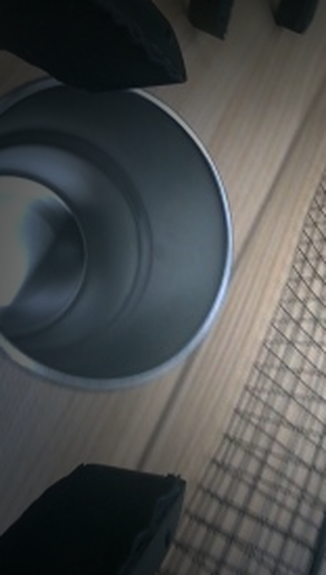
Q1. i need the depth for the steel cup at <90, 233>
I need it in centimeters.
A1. ~18.1 cm

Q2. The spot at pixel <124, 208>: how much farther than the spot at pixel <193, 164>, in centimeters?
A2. ~2.4 cm

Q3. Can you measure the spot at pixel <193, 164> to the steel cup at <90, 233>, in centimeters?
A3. ~5.7 cm

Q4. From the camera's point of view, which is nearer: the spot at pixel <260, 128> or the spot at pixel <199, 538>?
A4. the spot at pixel <199, 538>

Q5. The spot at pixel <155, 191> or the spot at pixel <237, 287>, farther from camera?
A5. the spot at pixel <237, 287>

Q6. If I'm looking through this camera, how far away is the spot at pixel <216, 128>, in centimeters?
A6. ~24.6 cm

